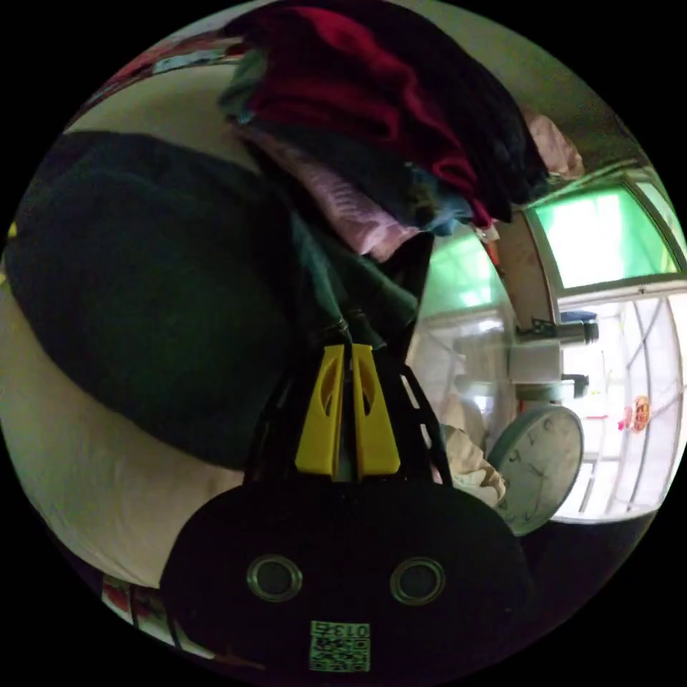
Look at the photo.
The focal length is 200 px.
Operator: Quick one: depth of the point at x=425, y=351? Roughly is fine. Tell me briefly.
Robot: Its depth is about 256 mm.
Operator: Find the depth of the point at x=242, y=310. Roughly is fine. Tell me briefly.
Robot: 171 mm or so.
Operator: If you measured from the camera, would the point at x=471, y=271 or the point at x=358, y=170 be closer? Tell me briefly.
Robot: That's the point at x=358, y=170.
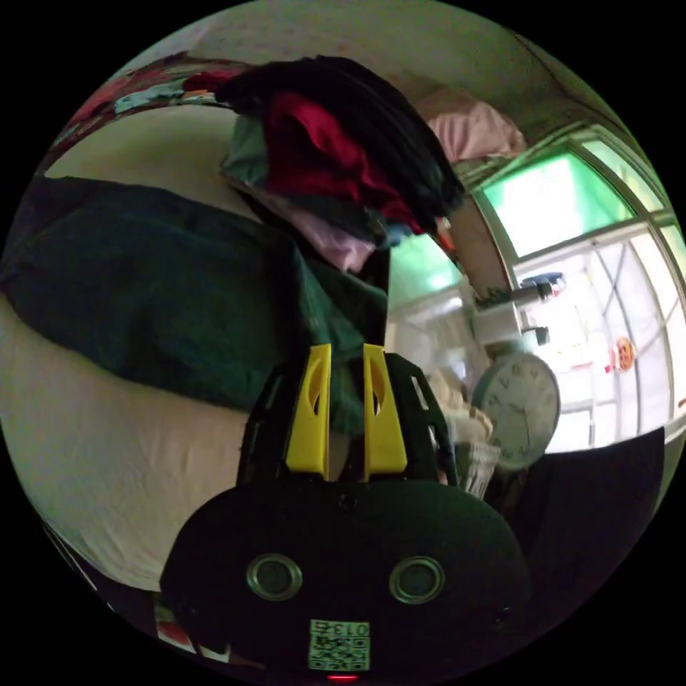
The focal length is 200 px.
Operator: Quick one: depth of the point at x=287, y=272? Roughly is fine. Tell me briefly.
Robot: Its depth is about 302 mm.
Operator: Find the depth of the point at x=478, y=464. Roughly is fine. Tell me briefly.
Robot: 299 mm or so.
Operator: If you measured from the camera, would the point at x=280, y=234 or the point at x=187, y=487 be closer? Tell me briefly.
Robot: That's the point at x=187, y=487.
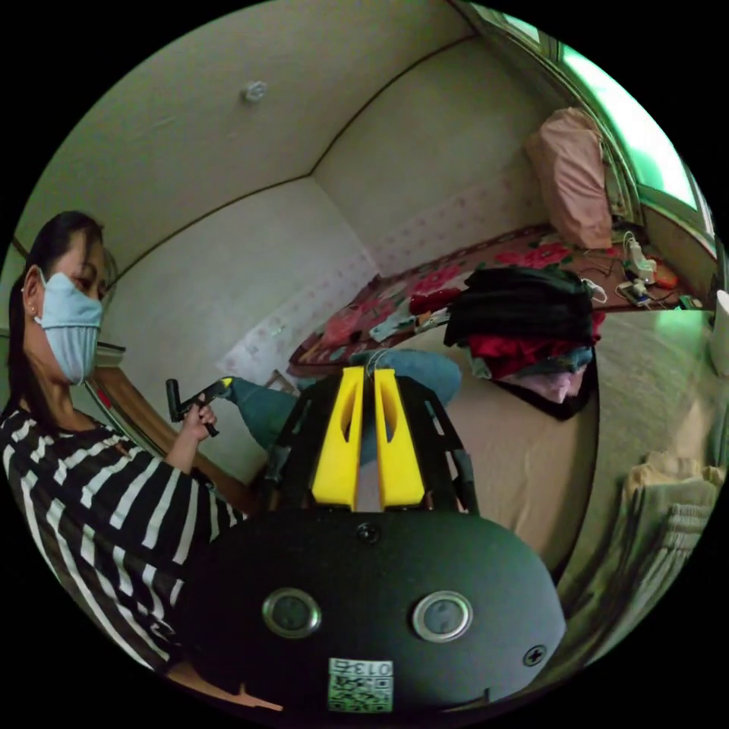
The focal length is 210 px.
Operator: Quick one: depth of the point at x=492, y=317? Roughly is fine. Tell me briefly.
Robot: Its depth is about 461 mm.
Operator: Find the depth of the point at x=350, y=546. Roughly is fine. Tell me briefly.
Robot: 42 mm or so.
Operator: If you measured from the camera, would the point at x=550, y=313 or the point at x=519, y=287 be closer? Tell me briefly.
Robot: That's the point at x=550, y=313.
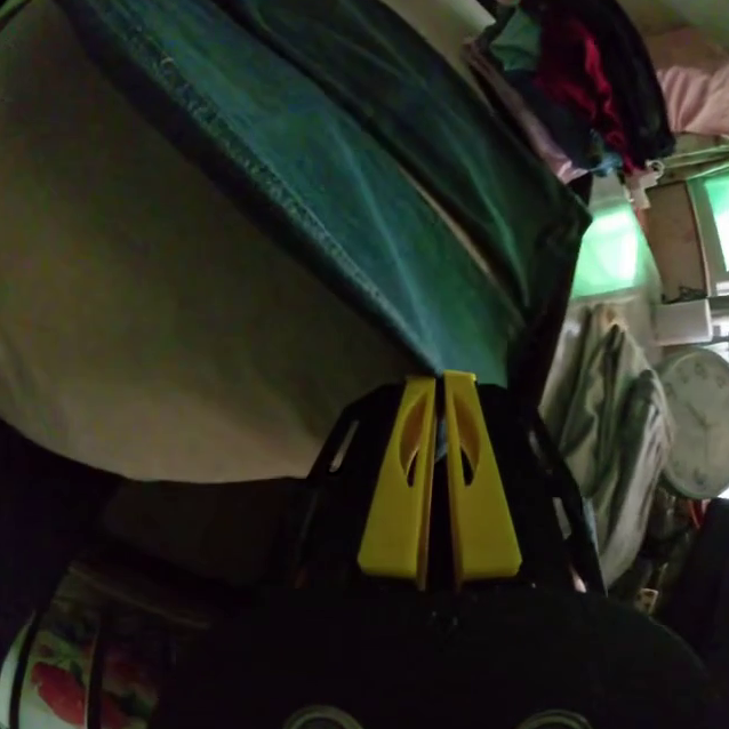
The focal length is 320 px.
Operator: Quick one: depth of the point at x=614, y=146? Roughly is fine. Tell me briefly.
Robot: Its depth is about 392 mm.
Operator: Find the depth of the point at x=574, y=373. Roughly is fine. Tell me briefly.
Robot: 424 mm or so.
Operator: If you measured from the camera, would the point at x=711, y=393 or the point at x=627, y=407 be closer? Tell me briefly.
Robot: That's the point at x=627, y=407.
